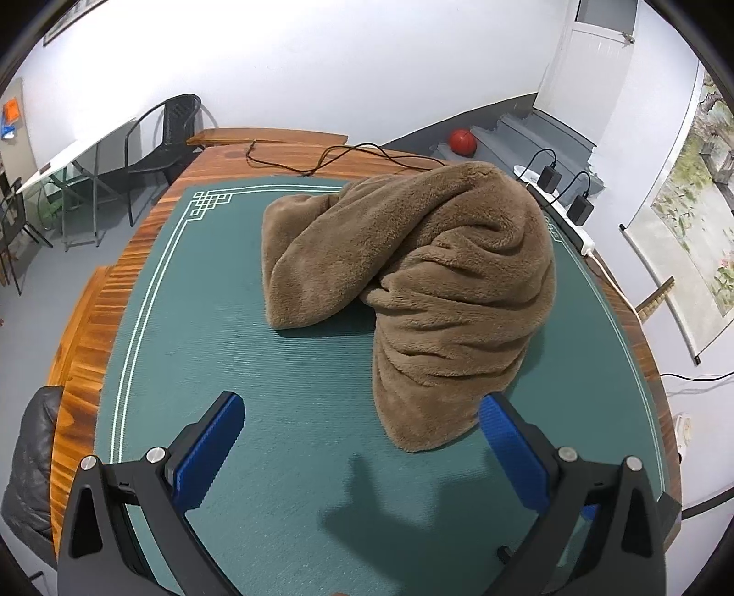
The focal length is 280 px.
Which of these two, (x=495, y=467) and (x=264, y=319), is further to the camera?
(x=264, y=319)

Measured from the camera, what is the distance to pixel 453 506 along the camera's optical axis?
0.181 m

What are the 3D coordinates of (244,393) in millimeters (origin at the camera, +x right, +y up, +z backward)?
(-101, -70, -223)

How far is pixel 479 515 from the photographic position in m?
0.177

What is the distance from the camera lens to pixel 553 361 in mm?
279

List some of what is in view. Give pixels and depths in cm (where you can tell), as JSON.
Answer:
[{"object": "green table mat", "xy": [193, 330], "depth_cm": 25.1}, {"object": "red ball", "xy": [462, 141], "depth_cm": 154.3}, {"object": "brown fleece garment", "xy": [413, 275], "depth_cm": 19.7}, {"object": "wooden table", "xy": [87, 330]}]

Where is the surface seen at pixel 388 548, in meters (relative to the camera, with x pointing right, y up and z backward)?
(0.021, -0.178, -0.158)

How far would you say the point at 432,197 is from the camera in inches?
7.16

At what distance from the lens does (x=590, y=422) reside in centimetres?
23.5

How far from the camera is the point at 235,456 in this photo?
0.623 ft

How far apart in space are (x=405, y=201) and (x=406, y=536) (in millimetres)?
253

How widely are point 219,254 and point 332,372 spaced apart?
0.210 meters

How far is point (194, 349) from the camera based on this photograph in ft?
0.785

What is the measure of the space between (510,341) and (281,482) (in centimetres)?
21.0

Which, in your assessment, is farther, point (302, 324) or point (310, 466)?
point (302, 324)

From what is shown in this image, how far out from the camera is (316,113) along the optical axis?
145.2cm

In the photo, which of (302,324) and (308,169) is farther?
(308,169)

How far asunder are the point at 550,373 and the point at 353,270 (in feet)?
0.823
